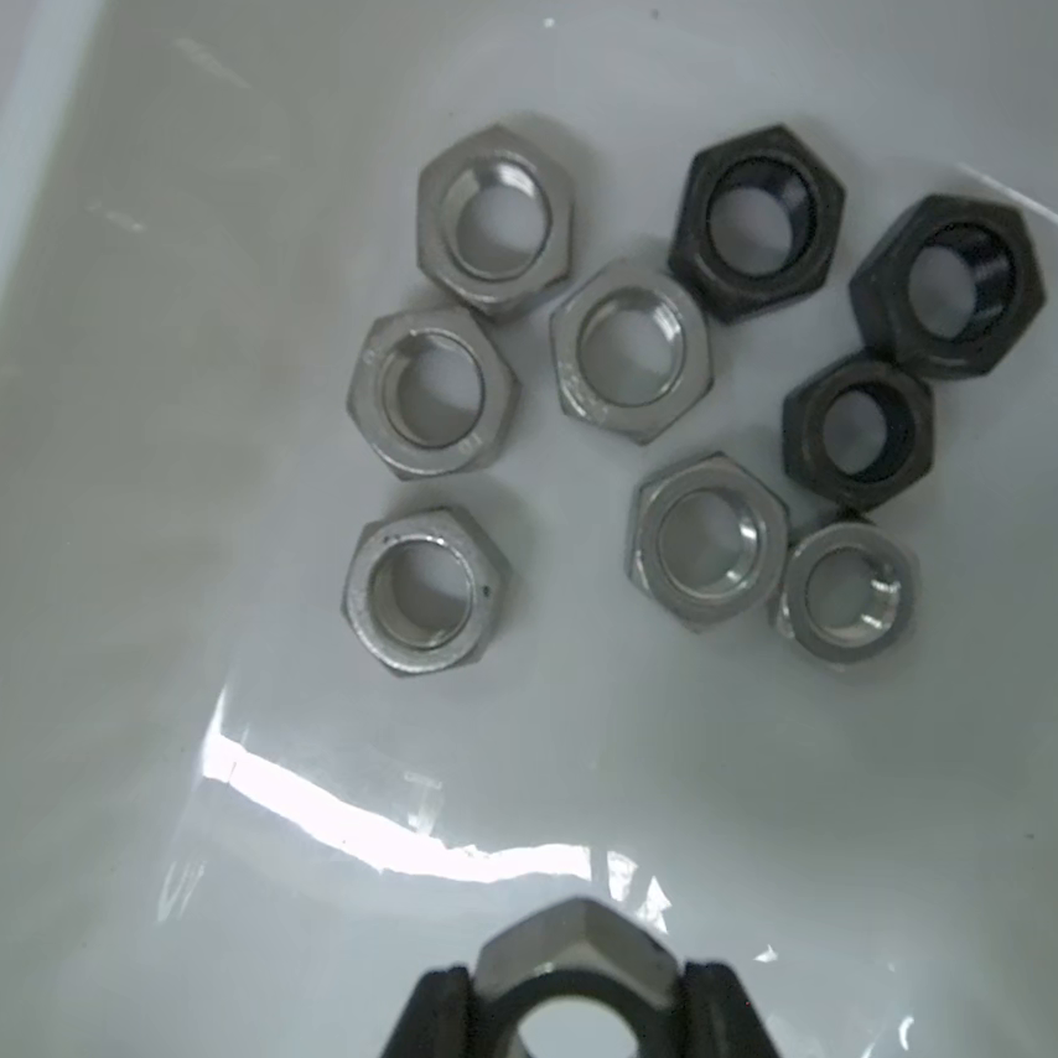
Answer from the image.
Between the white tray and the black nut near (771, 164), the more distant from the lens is the white tray.
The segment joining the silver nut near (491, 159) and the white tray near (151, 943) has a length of 14 cm.
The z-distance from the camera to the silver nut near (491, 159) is 13 cm.
